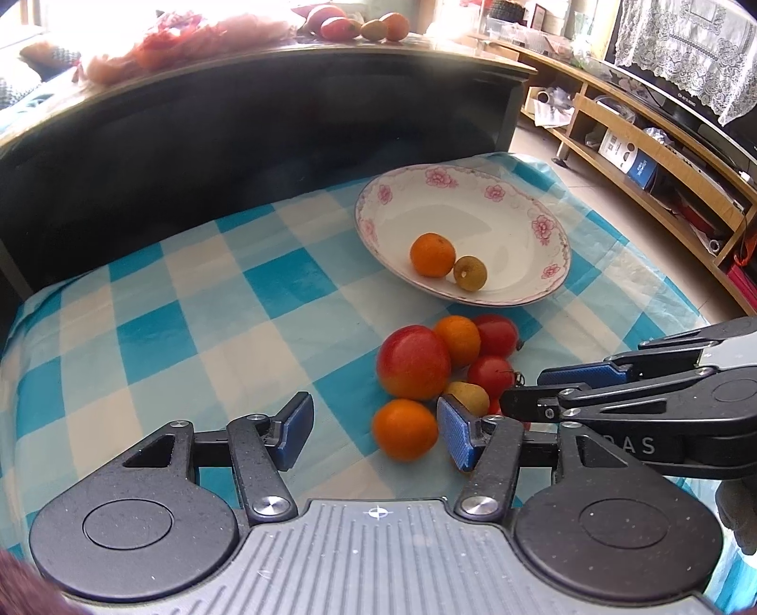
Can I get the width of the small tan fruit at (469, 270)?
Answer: 2.5 cm
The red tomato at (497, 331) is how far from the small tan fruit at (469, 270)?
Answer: 5.3 cm
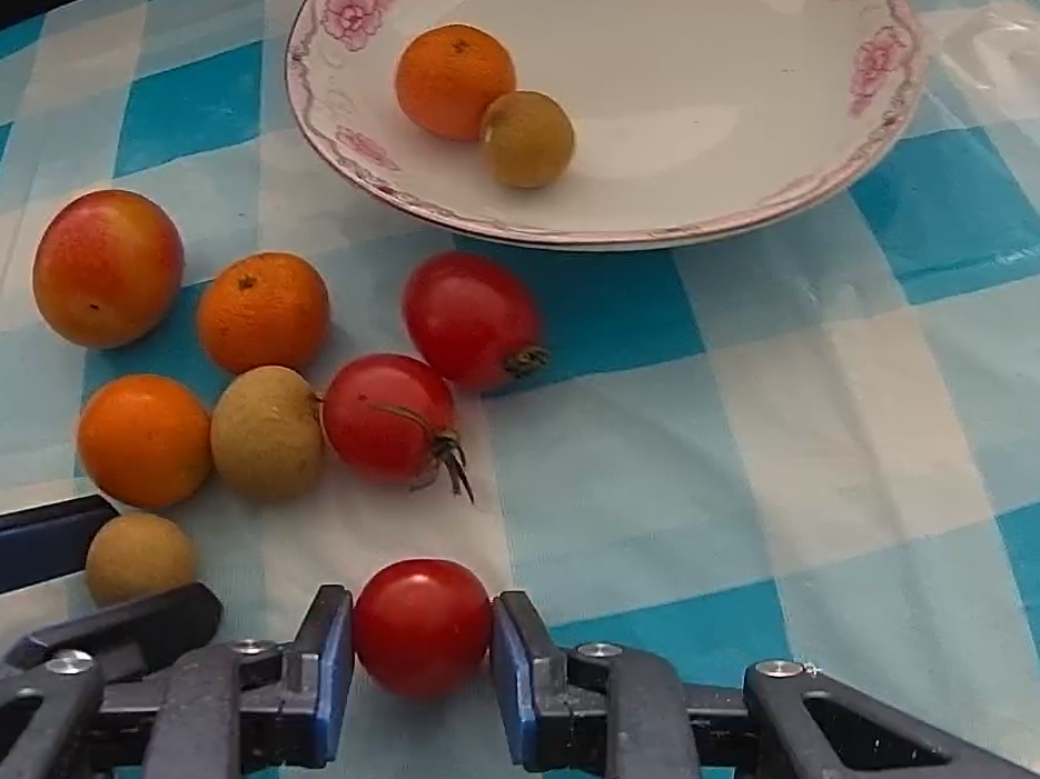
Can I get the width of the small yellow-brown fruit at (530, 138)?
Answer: 2.4 cm
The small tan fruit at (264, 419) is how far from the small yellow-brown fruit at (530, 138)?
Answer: 9.6 cm
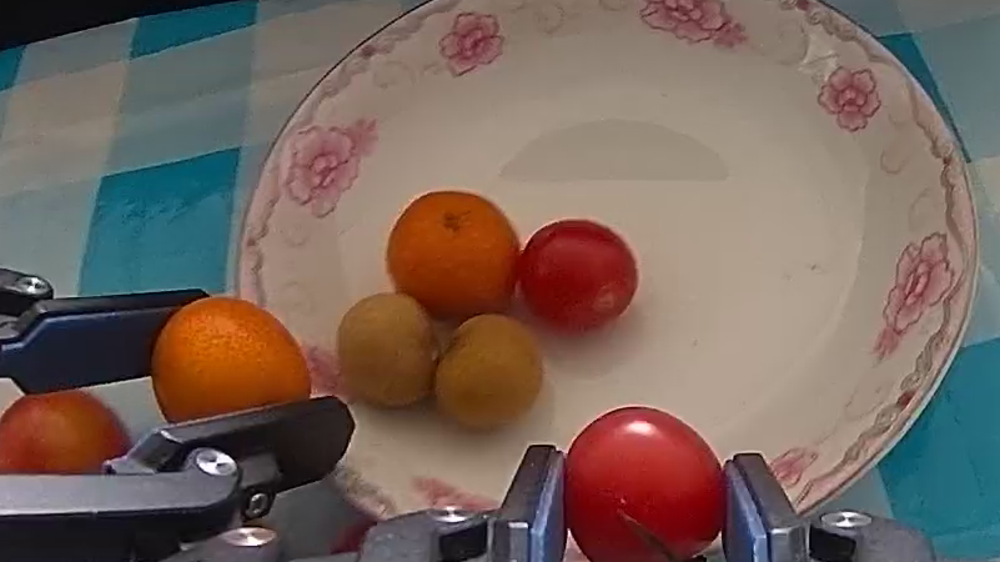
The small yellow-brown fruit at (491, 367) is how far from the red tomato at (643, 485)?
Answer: 8.2 cm
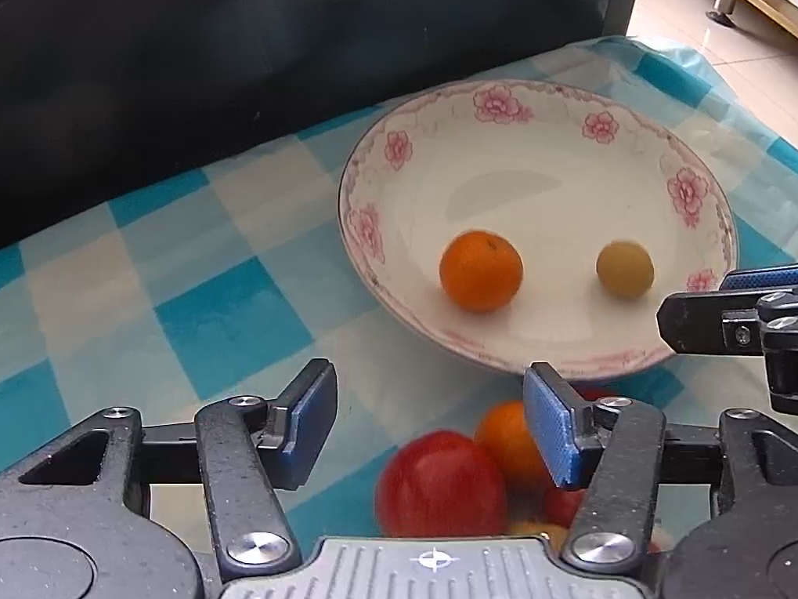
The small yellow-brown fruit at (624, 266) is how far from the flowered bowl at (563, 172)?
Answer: 7.9 cm
